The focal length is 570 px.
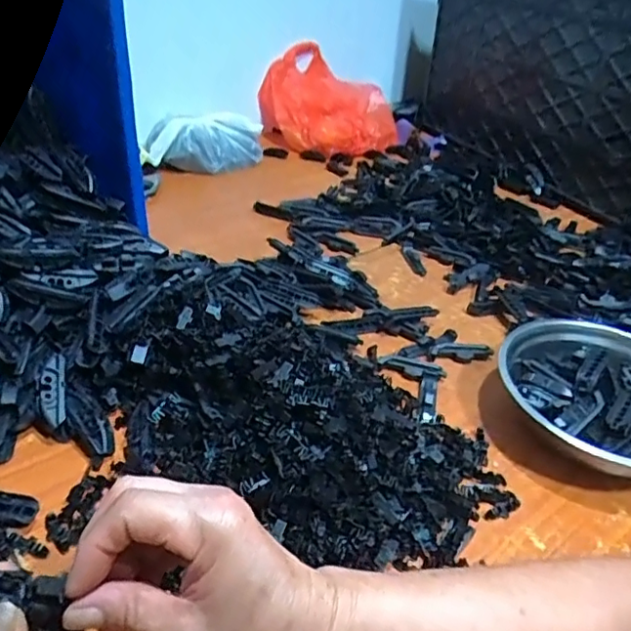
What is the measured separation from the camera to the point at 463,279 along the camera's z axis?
776 millimetres

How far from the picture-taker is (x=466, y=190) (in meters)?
0.97

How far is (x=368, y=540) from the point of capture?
0.43 meters

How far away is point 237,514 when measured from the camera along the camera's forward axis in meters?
0.26

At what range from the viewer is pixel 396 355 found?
0.63 metres

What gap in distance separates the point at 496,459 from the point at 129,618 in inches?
14.56

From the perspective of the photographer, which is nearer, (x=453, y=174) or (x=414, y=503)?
(x=414, y=503)

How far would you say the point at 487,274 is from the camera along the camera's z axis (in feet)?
2.61

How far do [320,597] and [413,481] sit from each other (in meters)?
0.21

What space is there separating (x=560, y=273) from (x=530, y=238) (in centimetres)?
9.1

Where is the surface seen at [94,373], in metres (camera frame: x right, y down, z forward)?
(-0.208, 0.055, 0.537)

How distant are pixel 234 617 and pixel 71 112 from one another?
55.4 centimetres

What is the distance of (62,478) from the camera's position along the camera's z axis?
471 millimetres

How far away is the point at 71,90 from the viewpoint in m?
0.60

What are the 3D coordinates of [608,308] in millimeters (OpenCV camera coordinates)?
(377, -9, 736)

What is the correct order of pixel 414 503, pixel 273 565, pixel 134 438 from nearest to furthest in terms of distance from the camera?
pixel 273 565 < pixel 414 503 < pixel 134 438

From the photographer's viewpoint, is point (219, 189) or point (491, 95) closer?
point (219, 189)

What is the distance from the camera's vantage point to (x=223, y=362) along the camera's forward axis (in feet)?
1.60

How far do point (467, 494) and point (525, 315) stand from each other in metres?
0.31

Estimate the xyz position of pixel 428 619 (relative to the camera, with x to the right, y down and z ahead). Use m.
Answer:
(0.055, 0.150, 0.281)

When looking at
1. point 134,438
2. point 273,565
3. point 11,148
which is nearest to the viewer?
point 273,565

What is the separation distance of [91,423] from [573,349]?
495mm

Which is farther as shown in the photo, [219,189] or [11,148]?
[219,189]
